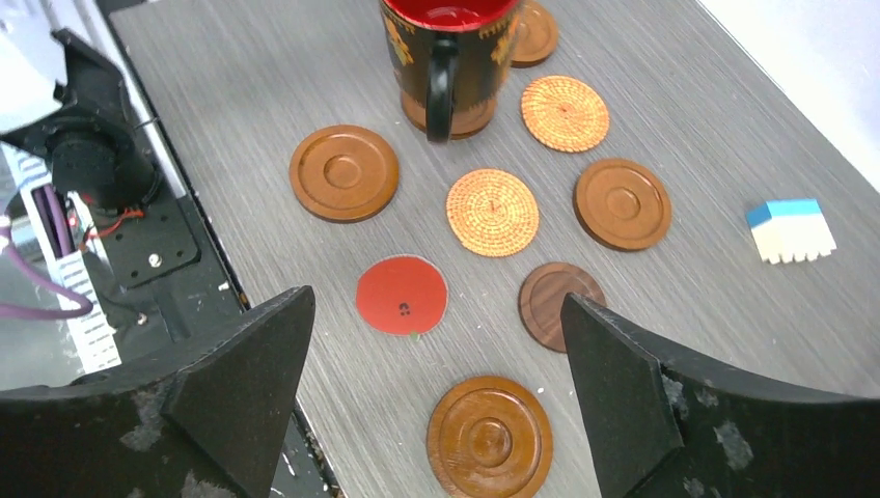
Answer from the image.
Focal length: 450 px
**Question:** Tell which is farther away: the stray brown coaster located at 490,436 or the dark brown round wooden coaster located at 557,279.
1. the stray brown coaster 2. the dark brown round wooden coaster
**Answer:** 2

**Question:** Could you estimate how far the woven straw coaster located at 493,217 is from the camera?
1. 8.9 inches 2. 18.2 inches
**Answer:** 2

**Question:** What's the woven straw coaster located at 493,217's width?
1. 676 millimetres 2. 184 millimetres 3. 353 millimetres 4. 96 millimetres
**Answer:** 4

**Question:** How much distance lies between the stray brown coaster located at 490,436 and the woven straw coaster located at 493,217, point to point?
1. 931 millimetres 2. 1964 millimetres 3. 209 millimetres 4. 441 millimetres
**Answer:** 3

